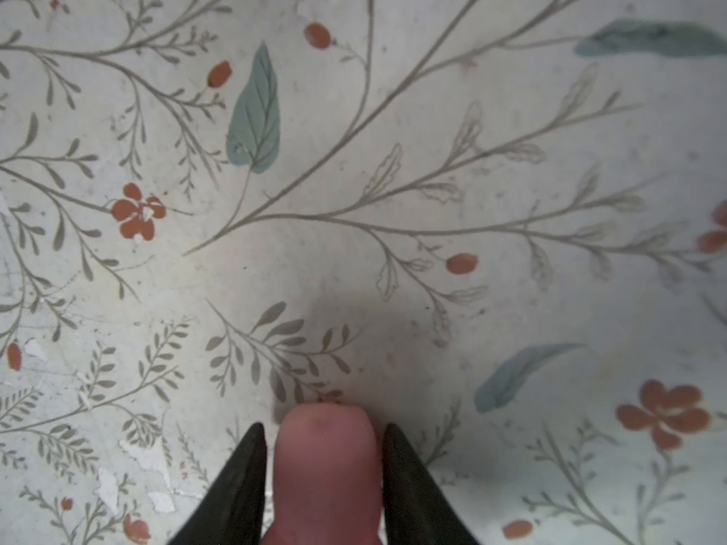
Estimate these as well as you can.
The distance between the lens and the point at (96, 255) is 0.10 m.
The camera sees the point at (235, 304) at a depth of 0.10 m.
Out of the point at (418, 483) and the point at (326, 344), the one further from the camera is the point at (326, 344).
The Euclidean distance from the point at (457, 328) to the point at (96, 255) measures 0.12 m.
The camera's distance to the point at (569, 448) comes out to 0.10 m.
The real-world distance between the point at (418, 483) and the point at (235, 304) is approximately 0.07 m.
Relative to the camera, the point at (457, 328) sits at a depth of 0.09 m.
